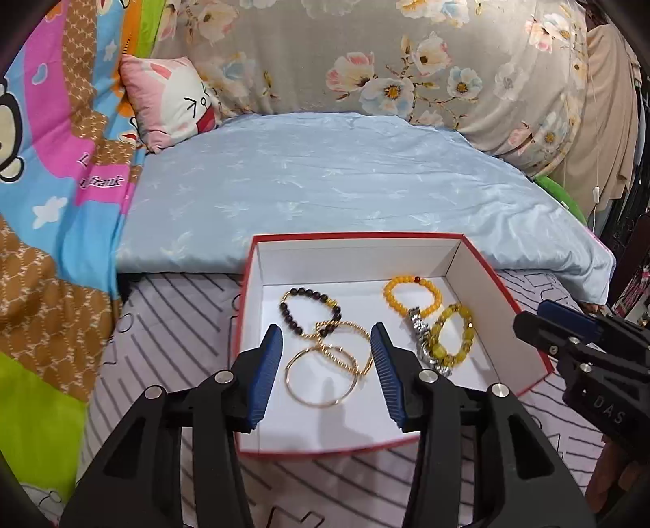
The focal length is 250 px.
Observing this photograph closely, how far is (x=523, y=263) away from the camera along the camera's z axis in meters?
0.299

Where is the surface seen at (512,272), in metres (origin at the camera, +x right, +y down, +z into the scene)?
(0.289, 0.014, 0.306)

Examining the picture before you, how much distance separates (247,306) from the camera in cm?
17.4

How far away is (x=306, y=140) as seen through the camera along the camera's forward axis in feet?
1.999

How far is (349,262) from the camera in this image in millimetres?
256

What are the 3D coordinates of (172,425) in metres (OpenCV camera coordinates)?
(-0.051, 0.053, 0.058)

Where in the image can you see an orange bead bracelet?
(392, 299)

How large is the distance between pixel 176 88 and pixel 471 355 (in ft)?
2.960

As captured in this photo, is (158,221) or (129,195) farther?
(129,195)

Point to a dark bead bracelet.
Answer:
(291, 322)

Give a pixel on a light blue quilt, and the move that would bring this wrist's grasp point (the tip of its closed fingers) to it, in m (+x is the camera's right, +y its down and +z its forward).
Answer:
(325, 175), offset (0.001, -0.189, 0.286)

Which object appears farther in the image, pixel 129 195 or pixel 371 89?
pixel 371 89

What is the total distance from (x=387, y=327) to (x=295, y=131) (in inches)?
26.02

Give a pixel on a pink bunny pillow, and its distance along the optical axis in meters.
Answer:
(171,102), 0.507 meters

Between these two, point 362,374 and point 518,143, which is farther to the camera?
point 518,143

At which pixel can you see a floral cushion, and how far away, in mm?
(406,57), 660 mm

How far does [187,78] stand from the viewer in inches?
21.74

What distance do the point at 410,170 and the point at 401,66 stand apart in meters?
0.587

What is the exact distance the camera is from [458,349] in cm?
21.2

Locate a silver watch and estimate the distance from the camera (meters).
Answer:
[419,329], 0.221 meters

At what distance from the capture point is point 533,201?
52.2 cm

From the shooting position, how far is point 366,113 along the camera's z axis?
2.847 feet

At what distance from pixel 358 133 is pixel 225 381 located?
801 mm
